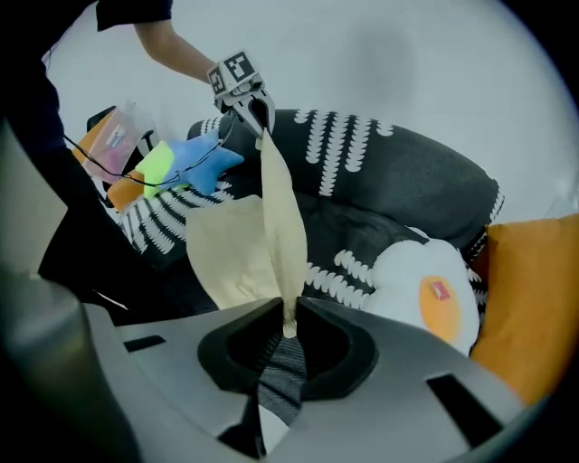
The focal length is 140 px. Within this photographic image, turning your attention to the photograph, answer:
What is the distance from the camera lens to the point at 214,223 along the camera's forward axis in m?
0.347

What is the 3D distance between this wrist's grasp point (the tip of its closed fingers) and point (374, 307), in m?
0.194

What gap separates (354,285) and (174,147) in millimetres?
821

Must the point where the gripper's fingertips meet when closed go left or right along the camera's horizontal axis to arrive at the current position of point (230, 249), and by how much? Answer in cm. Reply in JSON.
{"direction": "left", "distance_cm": 13.5}

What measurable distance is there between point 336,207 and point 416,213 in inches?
10.05

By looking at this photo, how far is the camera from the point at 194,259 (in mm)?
278

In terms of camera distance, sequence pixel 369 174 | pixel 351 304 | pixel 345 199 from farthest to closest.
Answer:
1. pixel 345 199
2. pixel 369 174
3. pixel 351 304

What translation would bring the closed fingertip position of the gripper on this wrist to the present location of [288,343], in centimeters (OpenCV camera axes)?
(0.2, 13.3, 8.0)

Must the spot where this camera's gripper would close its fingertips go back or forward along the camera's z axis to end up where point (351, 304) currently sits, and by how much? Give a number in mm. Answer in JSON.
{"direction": "forward", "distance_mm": 117}

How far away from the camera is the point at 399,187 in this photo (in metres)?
0.326

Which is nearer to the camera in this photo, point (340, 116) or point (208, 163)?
point (340, 116)

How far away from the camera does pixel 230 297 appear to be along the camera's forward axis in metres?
0.231

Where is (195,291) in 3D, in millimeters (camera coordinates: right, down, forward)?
(-198, 128, 235)

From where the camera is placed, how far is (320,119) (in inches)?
13.93

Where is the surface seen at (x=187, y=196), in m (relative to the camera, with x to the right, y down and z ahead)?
(-0.424, -0.137, 0.473)

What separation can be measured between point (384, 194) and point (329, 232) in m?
0.210

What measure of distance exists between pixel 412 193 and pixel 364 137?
21.3 cm

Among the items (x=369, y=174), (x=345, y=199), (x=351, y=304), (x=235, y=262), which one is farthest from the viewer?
(x=345, y=199)

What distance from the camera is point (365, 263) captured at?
27.9 cm

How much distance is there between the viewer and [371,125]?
30.0 centimetres

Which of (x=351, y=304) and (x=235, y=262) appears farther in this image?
(x=235, y=262)

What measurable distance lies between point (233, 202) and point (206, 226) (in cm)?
10.8

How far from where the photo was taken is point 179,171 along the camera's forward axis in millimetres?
427

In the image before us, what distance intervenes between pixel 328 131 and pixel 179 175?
22.51 inches

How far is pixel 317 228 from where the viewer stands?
36.4 centimetres

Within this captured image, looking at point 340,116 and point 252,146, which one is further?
point 252,146

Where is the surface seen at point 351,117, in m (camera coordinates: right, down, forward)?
(0.180, -0.339, 0.321)
